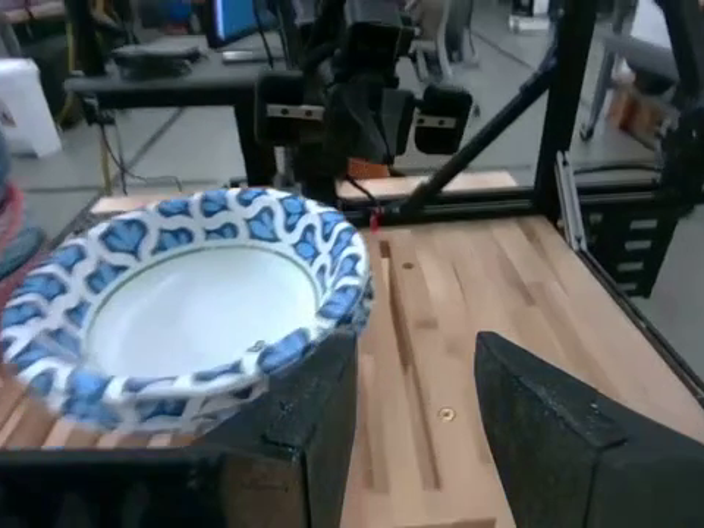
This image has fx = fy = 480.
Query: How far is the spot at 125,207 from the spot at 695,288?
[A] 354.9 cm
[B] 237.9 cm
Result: B
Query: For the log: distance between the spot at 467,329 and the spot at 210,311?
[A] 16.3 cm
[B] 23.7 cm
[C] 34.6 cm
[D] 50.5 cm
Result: C
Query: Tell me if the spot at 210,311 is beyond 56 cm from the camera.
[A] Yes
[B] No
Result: B
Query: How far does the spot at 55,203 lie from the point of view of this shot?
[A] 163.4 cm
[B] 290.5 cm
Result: B
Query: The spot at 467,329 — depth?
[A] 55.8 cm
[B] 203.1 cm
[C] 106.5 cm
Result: A
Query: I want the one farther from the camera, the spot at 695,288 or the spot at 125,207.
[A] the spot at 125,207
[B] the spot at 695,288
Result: B
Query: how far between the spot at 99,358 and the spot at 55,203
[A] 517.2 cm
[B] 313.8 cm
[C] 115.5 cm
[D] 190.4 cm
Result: B
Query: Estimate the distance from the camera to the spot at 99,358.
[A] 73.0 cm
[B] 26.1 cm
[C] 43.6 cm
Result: B
